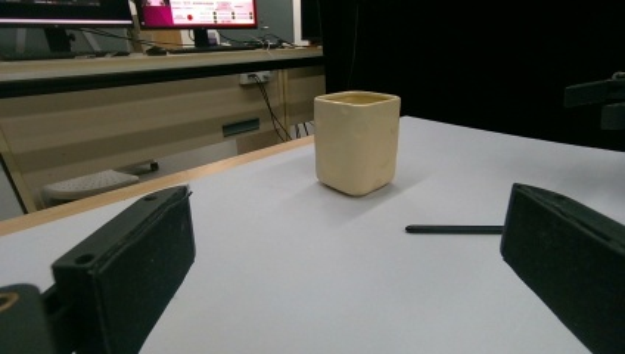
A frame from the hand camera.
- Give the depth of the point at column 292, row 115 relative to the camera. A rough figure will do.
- 185 centimeters
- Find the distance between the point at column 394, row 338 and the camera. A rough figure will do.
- 20 centimeters
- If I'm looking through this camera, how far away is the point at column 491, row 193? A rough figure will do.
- 38 centimeters
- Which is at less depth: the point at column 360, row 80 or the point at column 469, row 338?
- the point at column 469, row 338
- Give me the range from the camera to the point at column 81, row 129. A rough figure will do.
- 122 centimeters
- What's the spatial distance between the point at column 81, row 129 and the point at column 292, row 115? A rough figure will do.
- 101 centimeters
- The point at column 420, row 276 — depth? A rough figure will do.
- 25 centimeters
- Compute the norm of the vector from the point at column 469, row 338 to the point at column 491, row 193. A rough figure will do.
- 23 centimeters
